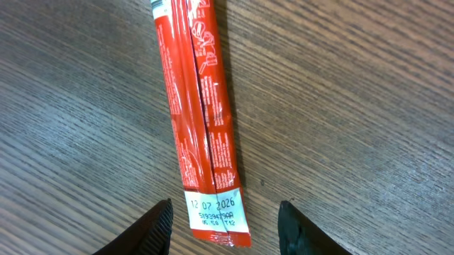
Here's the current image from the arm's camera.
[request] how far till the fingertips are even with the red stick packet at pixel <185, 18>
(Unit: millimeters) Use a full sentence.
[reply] Projected onto the approach axis, the distance from the fingertips to the red stick packet at pixel <185, 18> comes to 36 millimeters.
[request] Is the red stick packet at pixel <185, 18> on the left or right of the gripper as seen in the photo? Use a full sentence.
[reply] Relative to the end effector, the red stick packet at pixel <185, 18> falls on the left.
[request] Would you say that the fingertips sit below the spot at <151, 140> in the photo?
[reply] Yes.
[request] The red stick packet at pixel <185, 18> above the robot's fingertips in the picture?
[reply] Yes.
